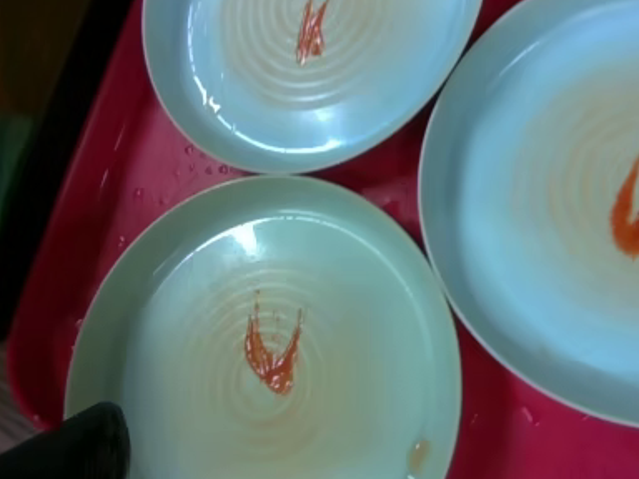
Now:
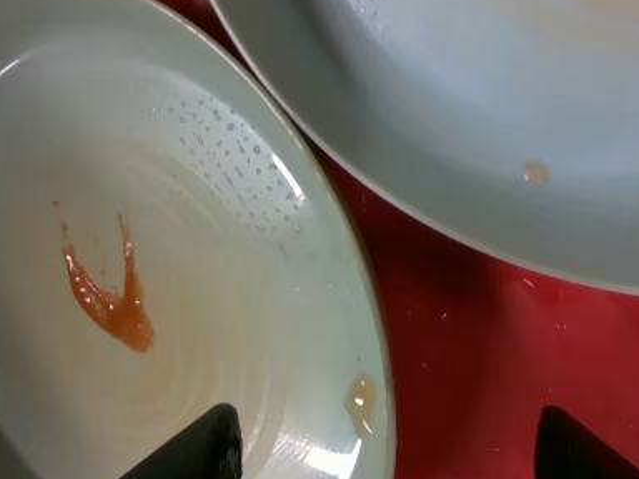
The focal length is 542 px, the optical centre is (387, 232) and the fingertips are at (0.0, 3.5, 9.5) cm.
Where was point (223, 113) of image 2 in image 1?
[395, 276]
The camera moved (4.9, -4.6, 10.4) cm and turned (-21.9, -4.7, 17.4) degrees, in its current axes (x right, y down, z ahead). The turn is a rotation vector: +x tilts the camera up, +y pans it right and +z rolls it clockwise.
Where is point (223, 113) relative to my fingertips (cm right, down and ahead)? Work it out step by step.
In image 1: (395, 276)
Lens distortion: small
Corrected for the turn = (395, 276) rotated by (21.9, 4.7, -17.4) degrees = (422, 55)
Parallax in x = 422 − 223 = 199 px
Pixels from centre = 422 − 387 = 35 px
Depth = (focal length × move right − pixels from centre × move ahead) / parallax = (542 × 4.9 − 35 × 10.4) / 199 = (2655.8 − 364) / 199 = 2291.8 / 199 = 11.5 cm
Right of the camera = (x − centre x) × depth / focal length = (223 − 387) × 11.5 / 542 = -3.5 cm
Down from the camera = (y − centre y) × depth / focal length = (113 − 232) × 11.5 / 542 = -2.5 cm
From the fingertips = (right, down, depth) − fingertips = (-3.5, -2.5, 11.5) − (0.0, 3.5, 9.5) = (-3.5, -6.0, 2.0) cm
Between the fingers? no
